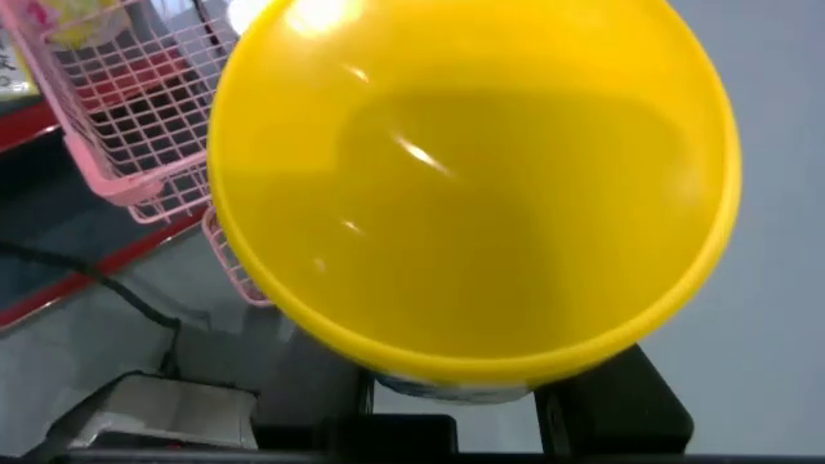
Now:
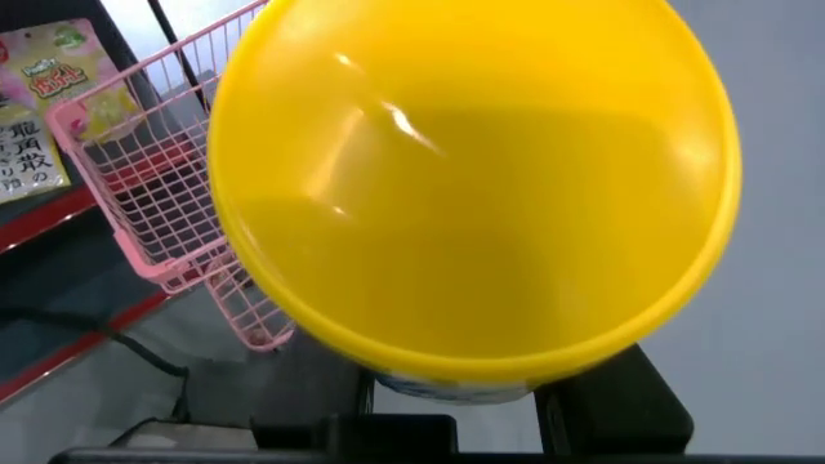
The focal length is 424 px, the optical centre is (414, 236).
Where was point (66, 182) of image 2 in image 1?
[34, 91]
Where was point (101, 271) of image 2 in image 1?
[88, 208]
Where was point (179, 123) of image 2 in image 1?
[172, 33]
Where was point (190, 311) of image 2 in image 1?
[186, 258]
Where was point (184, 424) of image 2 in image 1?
[172, 380]
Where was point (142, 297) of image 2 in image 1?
[133, 238]
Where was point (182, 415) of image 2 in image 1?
[170, 370]
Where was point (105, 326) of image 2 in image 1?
[91, 268]
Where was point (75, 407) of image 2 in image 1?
[58, 353]
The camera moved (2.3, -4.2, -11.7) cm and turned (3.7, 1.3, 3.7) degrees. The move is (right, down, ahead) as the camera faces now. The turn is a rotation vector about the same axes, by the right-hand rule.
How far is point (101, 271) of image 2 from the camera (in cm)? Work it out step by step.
In image 1: (88, 208)
Lens distortion: small
With the camera's turn undone = (88, 208) rotated by (-3.7, -1.3, -3.7) degrees = (72, 257)
Shift in x = 72 - 101 = -29 px
Pixels from centre = 72 - 414 = -342 px
Depth = (focal length × move right - pixels from centre × move ahead) / shift = (424 × 2.3 - (-342) × (-11.7)) / (-29) = (975.2 - 4001.4) / (-29) = -3026.2 / (-29) = 104.4 cm
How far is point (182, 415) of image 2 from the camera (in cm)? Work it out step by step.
In image 1: (170, 370)
Lens distortion: small
With the camera's turn undone = (170, 370) rotated by (-3.7, -1.3, -3.7) degrees = (161, 419)
Shift in x = 161 - 182 = -21 px
Pixels from centre = 161 - 414 = -253 px
Depth = (focal length × move right - pixels from centre × move ahead) / shift = (424 × 2.3 - (-253) × (-11.7)) / (-21) = (975.2 - 2960.1) / (-21) = -1984.9 / (-21) = 94.5 cm
